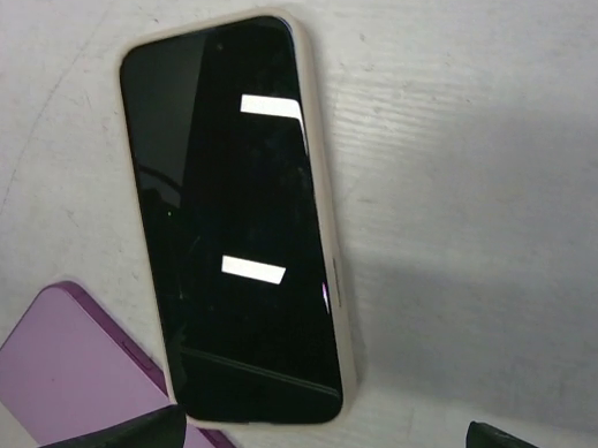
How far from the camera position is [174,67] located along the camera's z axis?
15.3 cm

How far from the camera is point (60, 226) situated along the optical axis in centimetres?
20.2

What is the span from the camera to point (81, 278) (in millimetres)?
211

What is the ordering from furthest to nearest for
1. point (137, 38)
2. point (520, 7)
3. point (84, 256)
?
point (84, 256) > point (137, 38) > point (520, 7)

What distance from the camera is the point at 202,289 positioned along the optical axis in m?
0.183

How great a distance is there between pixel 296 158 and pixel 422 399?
11.1cm

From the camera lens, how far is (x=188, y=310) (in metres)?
0.189

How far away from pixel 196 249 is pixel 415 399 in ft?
0.349

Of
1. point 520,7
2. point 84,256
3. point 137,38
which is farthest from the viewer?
point 84,256

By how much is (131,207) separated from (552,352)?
168 mm

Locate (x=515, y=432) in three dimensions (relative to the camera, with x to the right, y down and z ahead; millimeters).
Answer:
(85, 82, 177)

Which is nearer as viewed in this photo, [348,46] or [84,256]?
[348,46]

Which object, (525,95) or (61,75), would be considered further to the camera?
(61,75)

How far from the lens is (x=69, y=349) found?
0.235 m

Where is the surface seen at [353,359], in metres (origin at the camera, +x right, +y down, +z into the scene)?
(0.022, 0.054, 0.183)

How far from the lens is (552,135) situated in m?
0.129

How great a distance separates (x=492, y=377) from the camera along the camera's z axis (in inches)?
6.69

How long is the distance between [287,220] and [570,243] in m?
0.093

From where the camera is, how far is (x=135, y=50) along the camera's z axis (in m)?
0.154

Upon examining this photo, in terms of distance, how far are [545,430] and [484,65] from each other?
140 millimetres

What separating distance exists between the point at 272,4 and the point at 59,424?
0.837 feet

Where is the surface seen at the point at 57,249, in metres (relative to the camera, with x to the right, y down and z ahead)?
(-0.109, 0.011, 0.208)

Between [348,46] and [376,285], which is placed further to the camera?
[376,285]
